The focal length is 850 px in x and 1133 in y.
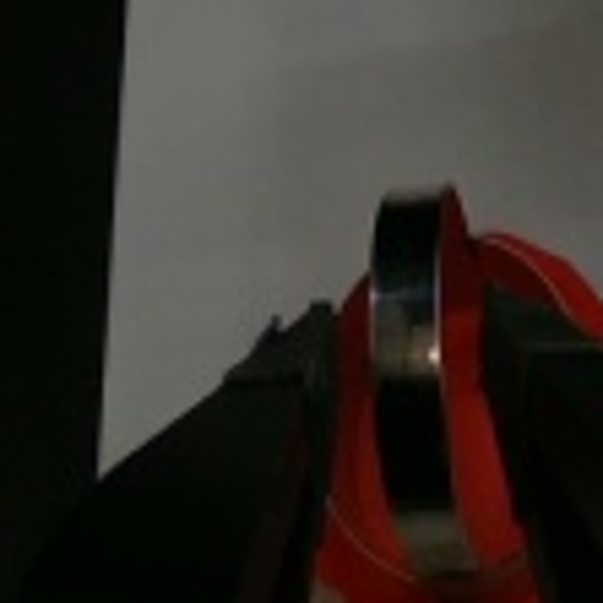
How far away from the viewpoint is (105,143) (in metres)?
0.27

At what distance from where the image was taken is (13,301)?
264mm

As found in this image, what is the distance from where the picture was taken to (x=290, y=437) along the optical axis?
100 millimetres

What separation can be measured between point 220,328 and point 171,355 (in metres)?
0.01

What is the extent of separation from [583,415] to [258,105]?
17.4 centimetres

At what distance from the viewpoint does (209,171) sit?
25.5 cm

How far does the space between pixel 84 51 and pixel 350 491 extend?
154mm

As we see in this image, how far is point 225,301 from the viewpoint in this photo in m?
0.24

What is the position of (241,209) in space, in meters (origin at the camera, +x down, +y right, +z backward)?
(-0.020, -0.017, -0.247)

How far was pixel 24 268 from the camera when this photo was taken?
0.872 ft

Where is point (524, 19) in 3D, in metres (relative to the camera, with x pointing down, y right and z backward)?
(-0.060, 0.063, -0.236)

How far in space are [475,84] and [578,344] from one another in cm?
13.0

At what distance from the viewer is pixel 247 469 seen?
92 mm

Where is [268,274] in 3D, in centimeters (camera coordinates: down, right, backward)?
(-0.6, -0.9, -23.8)

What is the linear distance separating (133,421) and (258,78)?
8.4 cm

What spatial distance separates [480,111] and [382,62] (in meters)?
0.03

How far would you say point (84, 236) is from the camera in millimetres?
262

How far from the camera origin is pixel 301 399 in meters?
0.11
